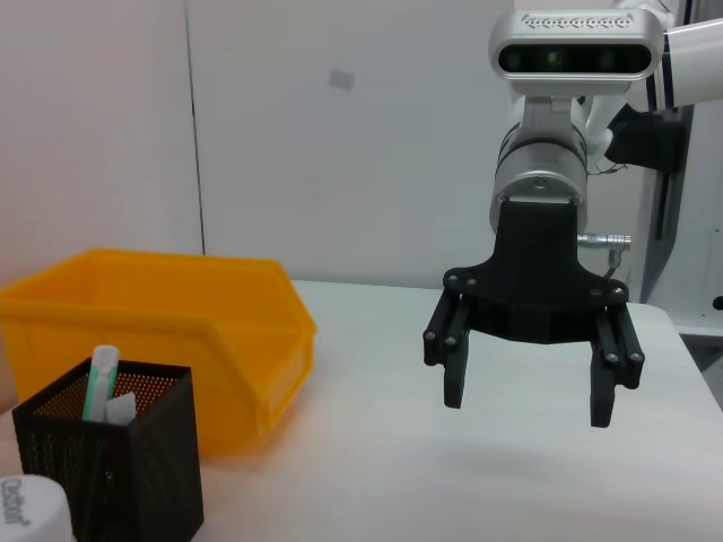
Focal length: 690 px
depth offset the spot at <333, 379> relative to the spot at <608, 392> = 0.296 m
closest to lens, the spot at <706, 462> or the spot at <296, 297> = the spot at <706, 462>
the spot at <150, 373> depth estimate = 0.423 m
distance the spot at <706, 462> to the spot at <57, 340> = 0.484 m
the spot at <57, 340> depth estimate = 0.508 m
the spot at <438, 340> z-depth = 0.367 m
